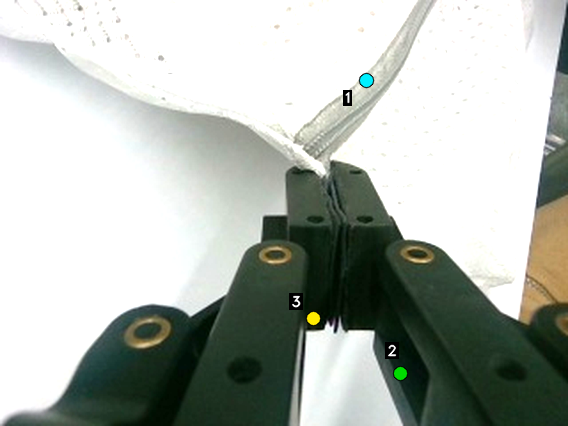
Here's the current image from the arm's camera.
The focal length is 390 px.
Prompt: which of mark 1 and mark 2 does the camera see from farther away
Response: Mark 1.

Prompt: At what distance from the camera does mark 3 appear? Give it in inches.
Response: Approx. 3.4 inches.

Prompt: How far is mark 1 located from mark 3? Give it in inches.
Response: Approx. 3.8 inches.

